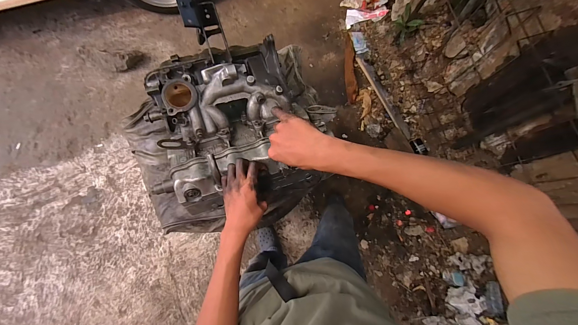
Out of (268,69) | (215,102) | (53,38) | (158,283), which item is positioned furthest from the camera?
(53,38)

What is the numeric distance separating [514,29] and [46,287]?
2.20 meters

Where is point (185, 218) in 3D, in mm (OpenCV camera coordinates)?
(-310, 168, 731)

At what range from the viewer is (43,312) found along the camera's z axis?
1.14 metres

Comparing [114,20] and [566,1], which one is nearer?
[566,1]

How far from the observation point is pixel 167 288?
121.0 cm

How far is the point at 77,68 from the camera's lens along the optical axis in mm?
1307

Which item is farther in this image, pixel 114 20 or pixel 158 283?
pixel 114 20

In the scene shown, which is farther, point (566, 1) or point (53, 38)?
point (53, 38)

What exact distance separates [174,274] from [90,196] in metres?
0.58

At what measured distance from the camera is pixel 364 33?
1.42 metres

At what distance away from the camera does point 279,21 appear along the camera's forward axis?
4.815ft

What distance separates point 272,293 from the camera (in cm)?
42.9

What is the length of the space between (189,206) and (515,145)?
116.2 centimetres

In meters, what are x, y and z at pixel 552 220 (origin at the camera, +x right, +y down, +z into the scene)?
(0.260, 0.057, 0.241)

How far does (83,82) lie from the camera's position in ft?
4.26

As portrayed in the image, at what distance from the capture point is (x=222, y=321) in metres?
0.38

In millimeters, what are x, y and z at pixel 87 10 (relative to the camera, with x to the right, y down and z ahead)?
(-1155, -870, 1400)

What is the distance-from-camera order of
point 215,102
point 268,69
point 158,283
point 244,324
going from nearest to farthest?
point 244,324, point 215,102, point 268,69, point 158,283

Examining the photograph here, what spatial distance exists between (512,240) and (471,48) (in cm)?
109.5

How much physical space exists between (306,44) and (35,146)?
1.52m

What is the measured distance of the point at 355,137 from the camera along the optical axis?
1.38m

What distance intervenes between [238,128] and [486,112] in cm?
105.0
